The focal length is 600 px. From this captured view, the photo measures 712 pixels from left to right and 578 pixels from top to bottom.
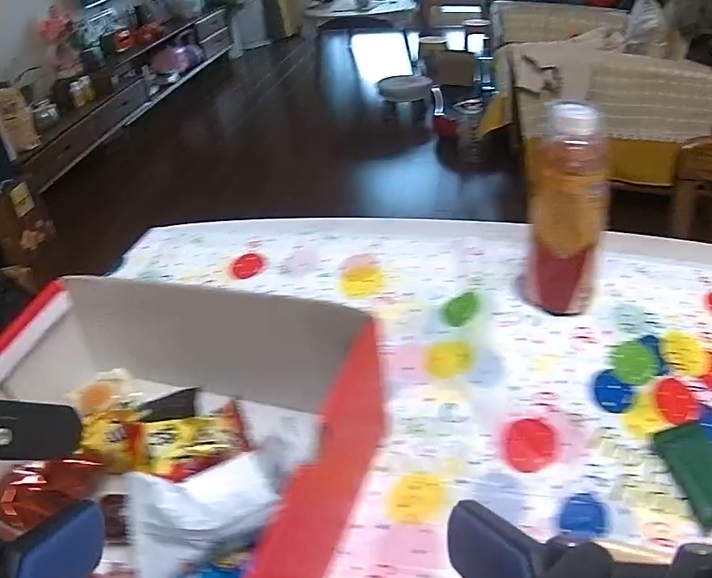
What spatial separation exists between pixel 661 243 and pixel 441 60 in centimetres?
267.9

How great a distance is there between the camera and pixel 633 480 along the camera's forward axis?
1.238 ft

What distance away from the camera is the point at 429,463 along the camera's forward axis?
0.410m

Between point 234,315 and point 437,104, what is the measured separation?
2.583 metres

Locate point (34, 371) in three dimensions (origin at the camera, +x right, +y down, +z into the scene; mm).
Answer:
(-258, 62, 436)

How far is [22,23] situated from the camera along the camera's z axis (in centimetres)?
253.4

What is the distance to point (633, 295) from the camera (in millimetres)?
538

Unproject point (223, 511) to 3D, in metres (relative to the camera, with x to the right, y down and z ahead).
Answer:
(-0.073, 0.125, 0.319)

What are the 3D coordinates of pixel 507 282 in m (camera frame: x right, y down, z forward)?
(0.145, -0.008, 0.569)

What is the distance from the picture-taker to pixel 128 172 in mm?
2763

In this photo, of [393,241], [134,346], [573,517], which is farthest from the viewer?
[393,241]

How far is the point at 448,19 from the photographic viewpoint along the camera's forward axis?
4159 millimetres

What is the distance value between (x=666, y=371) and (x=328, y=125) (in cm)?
267.9

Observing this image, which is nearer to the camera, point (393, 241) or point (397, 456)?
point (397, 456)

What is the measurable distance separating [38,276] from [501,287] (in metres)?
2.030

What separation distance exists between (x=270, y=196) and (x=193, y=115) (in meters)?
1.296

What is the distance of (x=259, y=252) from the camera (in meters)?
0.653

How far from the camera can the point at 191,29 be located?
3.676 m

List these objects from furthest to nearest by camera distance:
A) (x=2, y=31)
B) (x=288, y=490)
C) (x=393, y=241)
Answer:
(x=2, y=31) → (x=393, y=241) → (x=288, y=490)

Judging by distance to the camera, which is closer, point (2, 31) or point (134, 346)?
point (134, 346)

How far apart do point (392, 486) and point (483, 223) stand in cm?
35.2

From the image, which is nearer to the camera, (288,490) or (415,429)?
(288,490)

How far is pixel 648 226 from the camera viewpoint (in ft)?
6.204
